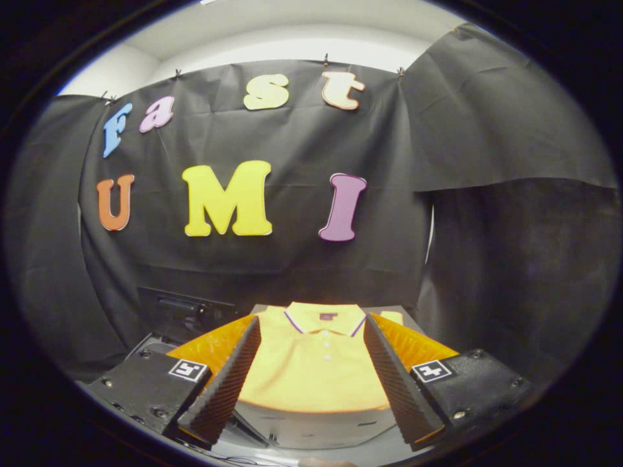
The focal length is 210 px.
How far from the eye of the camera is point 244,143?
70.9cm

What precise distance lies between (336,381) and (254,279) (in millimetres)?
661

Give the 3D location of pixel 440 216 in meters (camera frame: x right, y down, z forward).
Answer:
(0.485, -0.073, 0.676)

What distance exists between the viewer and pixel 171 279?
0.779m

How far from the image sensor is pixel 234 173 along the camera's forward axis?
28.48 inches

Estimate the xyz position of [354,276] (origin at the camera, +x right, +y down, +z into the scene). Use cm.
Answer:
(17.7, 20.4, 83.5)

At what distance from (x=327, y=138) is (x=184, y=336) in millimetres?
945

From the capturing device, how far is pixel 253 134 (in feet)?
2.316

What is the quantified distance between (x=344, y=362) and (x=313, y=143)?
772mm

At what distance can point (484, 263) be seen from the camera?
1.563 feet

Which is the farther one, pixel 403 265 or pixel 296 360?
pixel 403 265

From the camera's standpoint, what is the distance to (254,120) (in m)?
0.695

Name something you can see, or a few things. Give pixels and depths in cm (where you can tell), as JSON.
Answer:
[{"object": "folded yellow polo shirt", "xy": [311, 372], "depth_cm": 22.9}, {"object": "white ceiling", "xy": [285, 39]}]

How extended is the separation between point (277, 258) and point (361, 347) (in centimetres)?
57.0

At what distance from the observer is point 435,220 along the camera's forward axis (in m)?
0.710

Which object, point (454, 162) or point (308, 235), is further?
point (308, 235)

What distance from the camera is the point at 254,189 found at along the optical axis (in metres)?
0.737

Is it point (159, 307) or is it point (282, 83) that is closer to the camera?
point (159, 307)
